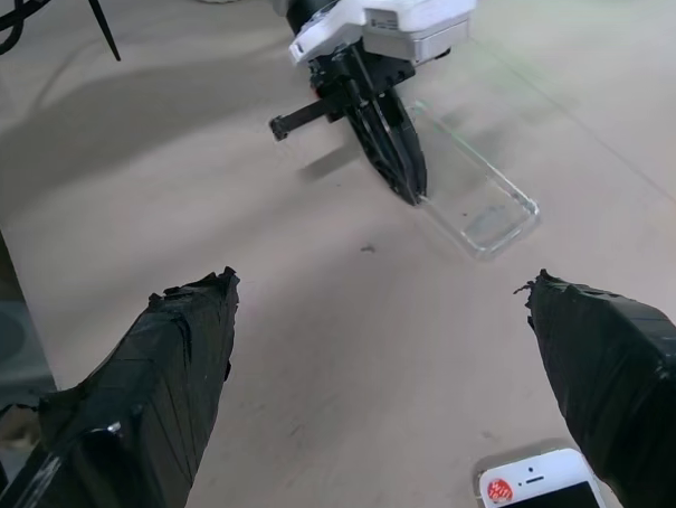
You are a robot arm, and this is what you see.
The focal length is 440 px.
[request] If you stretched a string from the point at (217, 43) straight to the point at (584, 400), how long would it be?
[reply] 36 centimeters
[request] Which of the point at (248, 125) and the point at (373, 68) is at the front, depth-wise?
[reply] The point at (373, 68)
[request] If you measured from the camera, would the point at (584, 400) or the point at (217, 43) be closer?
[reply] The point at (584, 400)
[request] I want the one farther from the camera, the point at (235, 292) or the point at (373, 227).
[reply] The point at (373, 227)
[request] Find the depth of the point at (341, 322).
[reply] 24 centimeters
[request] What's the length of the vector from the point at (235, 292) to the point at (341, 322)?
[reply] 14 centimeters
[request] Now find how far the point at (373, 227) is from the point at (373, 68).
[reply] 9 centimeters
